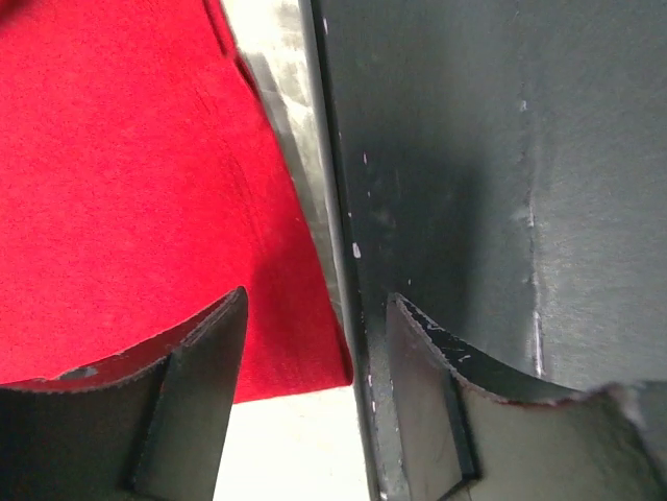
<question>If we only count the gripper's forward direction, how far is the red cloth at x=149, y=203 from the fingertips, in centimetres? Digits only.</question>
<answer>4.0</answer>
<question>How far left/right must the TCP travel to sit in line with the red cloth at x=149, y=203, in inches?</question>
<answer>left: 2.7</answer>
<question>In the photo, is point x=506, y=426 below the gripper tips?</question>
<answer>yes</answer>
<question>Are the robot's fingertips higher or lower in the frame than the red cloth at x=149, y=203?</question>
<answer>lower</answer>
